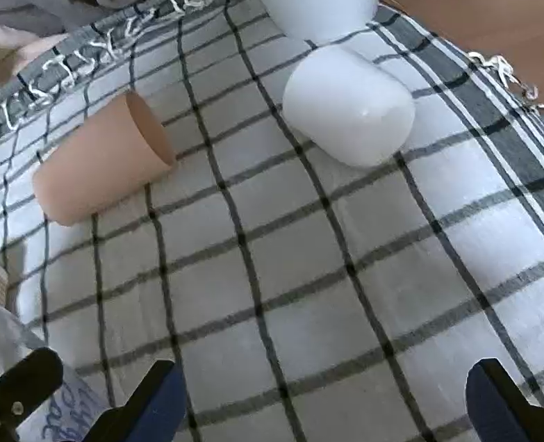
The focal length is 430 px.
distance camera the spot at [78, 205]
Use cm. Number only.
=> 31.4
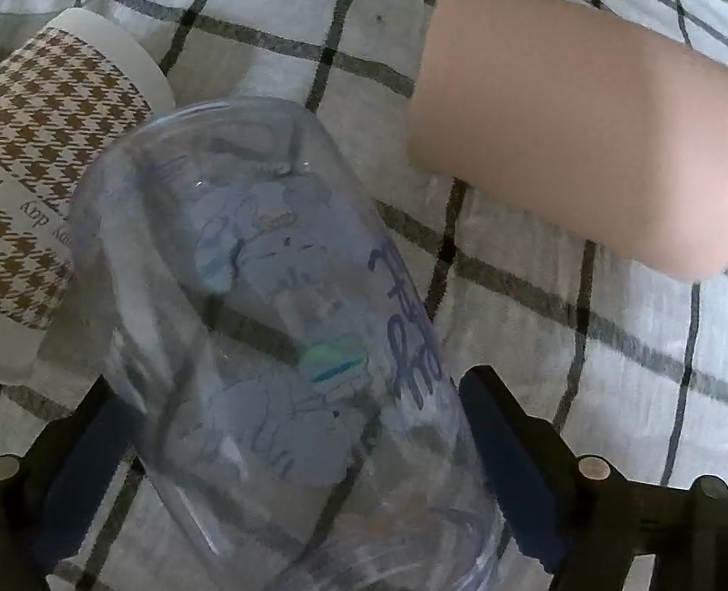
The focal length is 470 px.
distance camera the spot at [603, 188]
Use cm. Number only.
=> 11.3
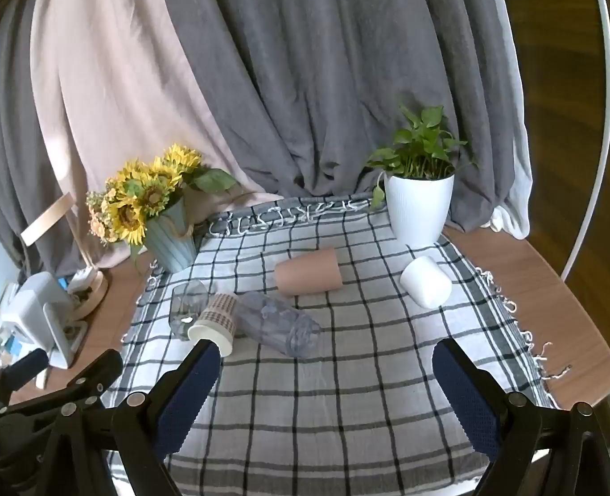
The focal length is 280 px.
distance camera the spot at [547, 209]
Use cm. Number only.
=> 39.6
